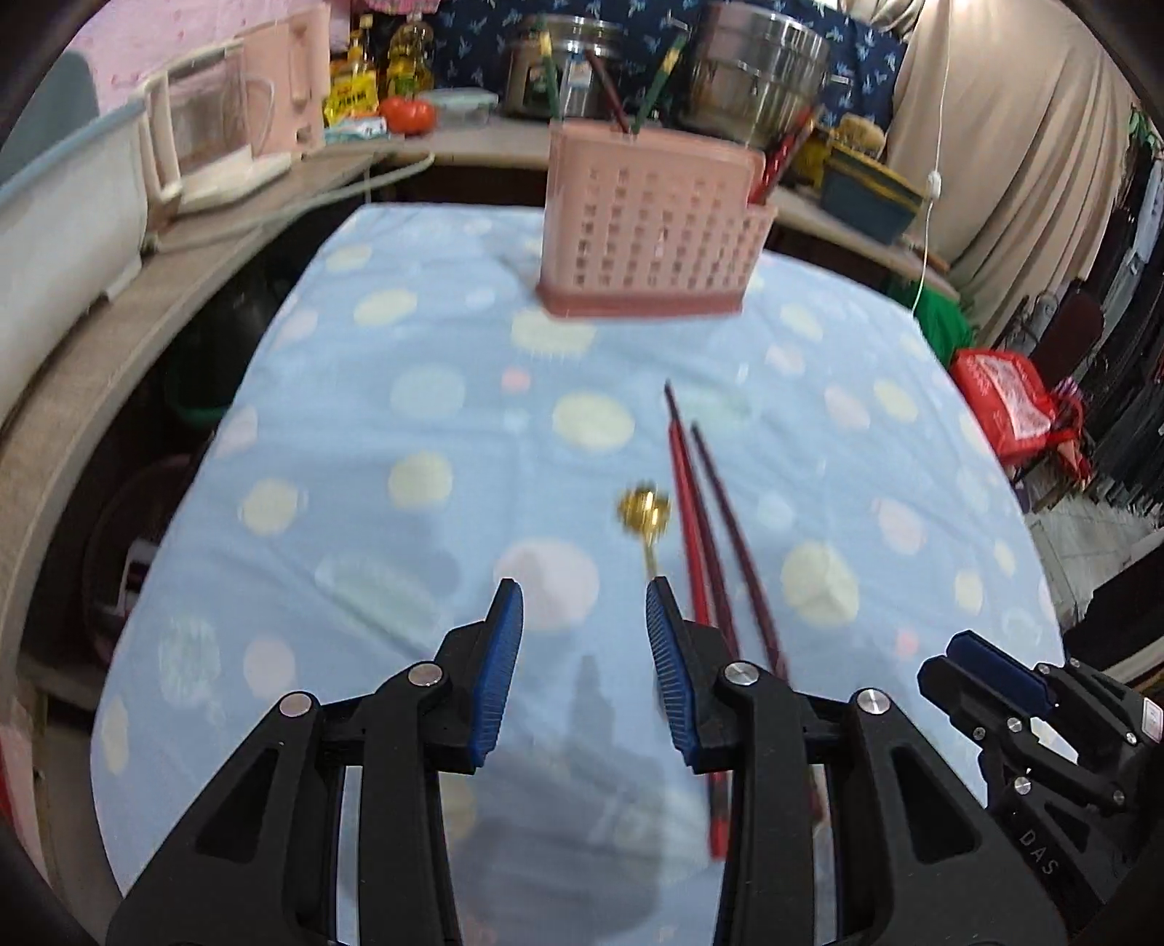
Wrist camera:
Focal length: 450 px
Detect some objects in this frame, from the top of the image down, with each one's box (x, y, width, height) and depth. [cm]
red tomato: [380, 96, 56, 39], 54.4 cm
pink plastic basket: [538, 120, 238, 197], 28.0 cm
green plastic bag: [885, 278, 89, 90], 75.0 cm
red chopstick: [664, 383, 66, 478], 24.9 cm
red chopstick: [692, 425, 97, 257], 20.9 cm
gold spoon: [618, 482, 53, 97], 22.9 cm

